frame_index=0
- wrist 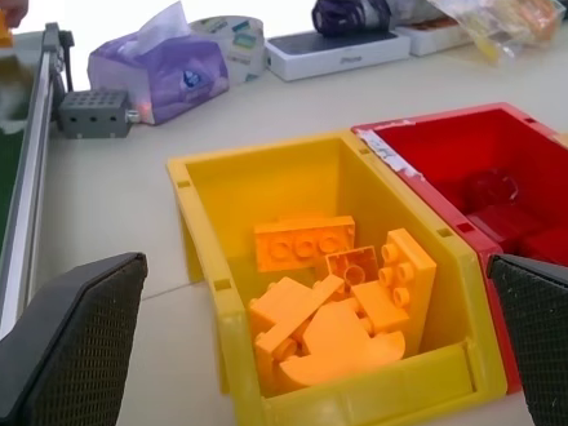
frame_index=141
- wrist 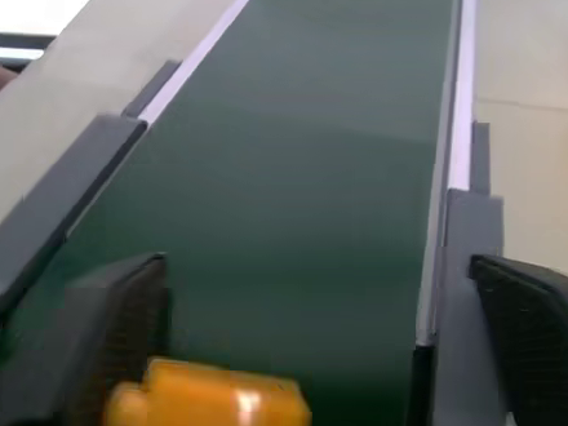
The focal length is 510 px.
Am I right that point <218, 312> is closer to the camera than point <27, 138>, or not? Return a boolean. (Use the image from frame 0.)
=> True
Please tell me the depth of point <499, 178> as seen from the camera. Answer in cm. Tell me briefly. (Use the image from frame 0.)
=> The depth of point <499, 178> is 35.9 cm.
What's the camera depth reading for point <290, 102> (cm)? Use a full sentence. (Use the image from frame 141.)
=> From the look of it, point <290, 102> is 15.3 cm from the camera.
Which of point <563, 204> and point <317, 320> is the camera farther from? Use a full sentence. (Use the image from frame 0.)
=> Between point <563, 204> and point <317, 320>, the greater distance from the camera belongs to point <563, 204>.
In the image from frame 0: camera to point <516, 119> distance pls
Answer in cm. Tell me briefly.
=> The camera is separated from point <516, 119> by 34.7 cm.
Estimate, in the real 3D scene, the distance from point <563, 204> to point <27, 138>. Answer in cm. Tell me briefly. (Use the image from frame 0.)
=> The straight-line distance between point <563, 204> and point <27, 138> is 35.4 cm.
